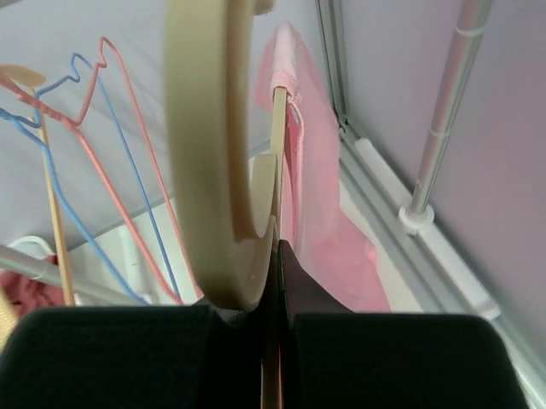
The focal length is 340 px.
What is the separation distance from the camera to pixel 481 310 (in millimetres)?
478

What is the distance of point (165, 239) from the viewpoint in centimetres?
67.9

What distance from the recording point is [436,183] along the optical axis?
1.667 ft

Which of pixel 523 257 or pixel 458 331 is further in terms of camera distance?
pixel 523 257

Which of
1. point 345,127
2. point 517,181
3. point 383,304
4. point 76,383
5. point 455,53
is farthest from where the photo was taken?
point 345,127

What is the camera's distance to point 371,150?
2.113 ft

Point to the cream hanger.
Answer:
(209, 153)

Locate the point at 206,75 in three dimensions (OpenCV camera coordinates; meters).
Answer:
(-0.009, -0.018, 0.044)

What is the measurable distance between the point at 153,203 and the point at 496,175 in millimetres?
632

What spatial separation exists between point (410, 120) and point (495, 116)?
177 mm

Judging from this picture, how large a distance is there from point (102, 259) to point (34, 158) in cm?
23.7

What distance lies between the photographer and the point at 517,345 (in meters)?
0.467

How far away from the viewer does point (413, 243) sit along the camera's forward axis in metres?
0.566

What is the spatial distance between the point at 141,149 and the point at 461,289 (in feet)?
1.932

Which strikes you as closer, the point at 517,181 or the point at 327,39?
the point at 517,181

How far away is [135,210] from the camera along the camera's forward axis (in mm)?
735

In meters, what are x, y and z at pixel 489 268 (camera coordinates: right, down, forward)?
(0.304, 0.089, 0.473)

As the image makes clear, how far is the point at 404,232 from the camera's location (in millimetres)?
576
